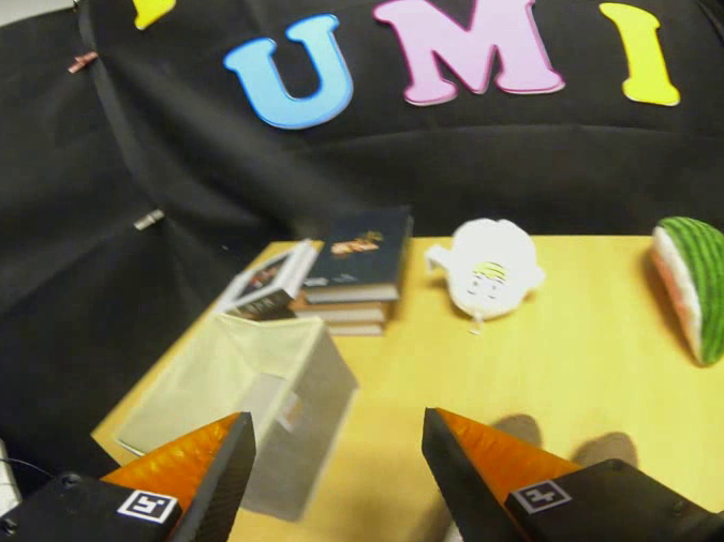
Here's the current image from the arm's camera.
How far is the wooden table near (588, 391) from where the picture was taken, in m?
0.369 m

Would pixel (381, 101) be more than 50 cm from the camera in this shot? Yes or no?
yes

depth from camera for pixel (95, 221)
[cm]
91.6 cm

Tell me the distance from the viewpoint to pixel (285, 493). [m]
0.311 m

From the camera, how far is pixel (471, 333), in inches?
21.1 in

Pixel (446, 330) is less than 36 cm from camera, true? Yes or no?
no

